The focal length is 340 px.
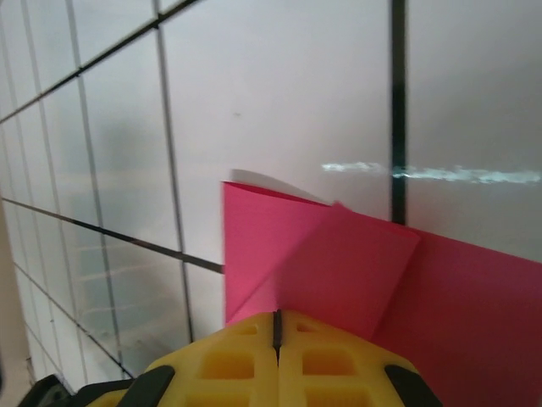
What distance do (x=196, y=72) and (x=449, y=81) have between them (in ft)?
0.289

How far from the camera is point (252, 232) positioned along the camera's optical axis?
114 millimetres

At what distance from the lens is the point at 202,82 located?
122mm

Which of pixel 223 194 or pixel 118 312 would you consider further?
pixel 118 312

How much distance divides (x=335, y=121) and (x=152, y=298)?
143 mm

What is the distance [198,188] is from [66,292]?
259 millimetres

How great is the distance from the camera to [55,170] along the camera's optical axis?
275 mm

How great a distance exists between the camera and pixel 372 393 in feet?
0.184

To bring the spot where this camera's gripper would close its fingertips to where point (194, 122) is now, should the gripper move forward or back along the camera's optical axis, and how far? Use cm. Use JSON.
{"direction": "forward", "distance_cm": 3.6}

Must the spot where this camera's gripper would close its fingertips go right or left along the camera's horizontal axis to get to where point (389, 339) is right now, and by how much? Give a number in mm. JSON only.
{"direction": "right", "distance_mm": 28}

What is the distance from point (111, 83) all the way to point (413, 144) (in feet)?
0.533

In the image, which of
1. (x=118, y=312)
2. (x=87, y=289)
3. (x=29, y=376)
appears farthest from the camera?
(x=29, y=376)

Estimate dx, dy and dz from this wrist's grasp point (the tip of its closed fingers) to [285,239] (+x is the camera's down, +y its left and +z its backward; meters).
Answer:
(-0.024, -0.003, -0.011)

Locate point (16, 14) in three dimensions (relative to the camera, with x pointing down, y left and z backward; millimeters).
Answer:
(-162, 215, -281)

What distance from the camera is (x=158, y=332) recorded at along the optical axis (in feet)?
0.603

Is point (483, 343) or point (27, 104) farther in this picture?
point (27, 104)

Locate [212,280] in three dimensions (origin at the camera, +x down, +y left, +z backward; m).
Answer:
(0.030, 0.024, -0.138)

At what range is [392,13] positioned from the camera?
72mm

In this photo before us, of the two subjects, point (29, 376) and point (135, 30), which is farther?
point (29, 376)

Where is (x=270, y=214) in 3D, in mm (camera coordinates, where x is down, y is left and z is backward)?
(2, 0, -107)

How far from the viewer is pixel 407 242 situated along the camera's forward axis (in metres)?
0.077

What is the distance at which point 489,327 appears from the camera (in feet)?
0.226

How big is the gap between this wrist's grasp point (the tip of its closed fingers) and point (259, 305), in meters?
0.025

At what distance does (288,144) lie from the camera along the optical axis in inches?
3.88

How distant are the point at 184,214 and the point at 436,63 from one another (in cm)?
11.0

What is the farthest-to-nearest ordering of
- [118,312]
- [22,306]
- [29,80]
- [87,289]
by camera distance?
[22,306] → [29,80] → [87,289] → [118,312]
